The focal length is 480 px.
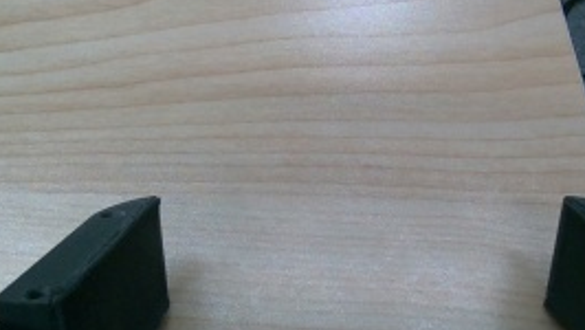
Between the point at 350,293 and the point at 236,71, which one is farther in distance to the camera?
the point at 236,71

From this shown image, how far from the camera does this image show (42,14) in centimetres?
14.9

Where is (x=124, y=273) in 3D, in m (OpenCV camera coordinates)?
(-0.025, 0.017, 0.073)

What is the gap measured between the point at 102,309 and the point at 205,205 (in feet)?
0.15

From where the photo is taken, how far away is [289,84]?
13.1 cm

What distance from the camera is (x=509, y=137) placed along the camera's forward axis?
0.389 ft

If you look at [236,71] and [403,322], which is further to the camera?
[236,71]

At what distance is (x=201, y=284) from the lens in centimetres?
10.2

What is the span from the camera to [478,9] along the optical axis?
14.3cm

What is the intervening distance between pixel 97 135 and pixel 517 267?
0.10 meters

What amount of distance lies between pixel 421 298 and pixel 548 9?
0.333 ft

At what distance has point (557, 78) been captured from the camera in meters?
0.13

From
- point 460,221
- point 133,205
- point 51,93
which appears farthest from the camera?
point 51,93

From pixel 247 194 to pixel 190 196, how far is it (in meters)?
0.01

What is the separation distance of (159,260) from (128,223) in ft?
0.04

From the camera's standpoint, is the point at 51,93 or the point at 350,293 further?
the point at 51,93

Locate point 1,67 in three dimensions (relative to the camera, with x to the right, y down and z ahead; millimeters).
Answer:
(-81, -27, 138)

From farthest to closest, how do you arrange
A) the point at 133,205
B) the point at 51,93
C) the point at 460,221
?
the point at 51,93, the point at 460,221, the point at 133,205

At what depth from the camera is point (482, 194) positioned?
0.362 feet

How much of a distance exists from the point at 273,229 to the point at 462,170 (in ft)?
0.16

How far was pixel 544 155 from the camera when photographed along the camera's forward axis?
11.6 cm

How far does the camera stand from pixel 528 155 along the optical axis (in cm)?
11.5

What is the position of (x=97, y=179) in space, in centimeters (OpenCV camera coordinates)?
(-4.7, 0.4, 11.7)
